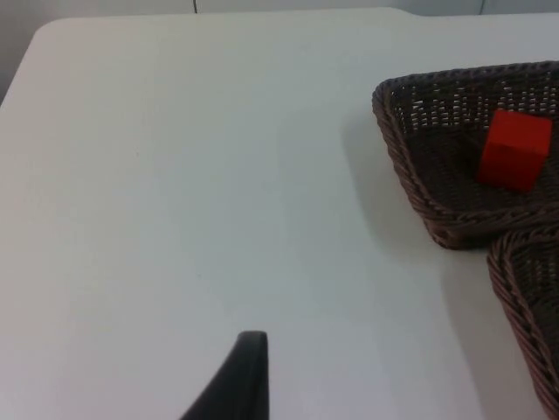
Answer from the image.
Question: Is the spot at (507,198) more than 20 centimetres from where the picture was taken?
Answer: yep

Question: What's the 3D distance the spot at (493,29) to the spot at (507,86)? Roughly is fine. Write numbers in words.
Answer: twenty-one centimetres

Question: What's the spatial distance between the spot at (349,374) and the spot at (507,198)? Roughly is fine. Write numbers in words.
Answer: twenty-three centimetres

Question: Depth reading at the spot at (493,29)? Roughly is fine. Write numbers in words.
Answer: seventy centimetres

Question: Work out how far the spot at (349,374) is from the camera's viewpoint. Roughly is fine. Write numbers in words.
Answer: forty centimetres

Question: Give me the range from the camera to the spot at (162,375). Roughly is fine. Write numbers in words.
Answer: forty centimetres

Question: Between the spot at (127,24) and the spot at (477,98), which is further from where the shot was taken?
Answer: the spot at (127,24)

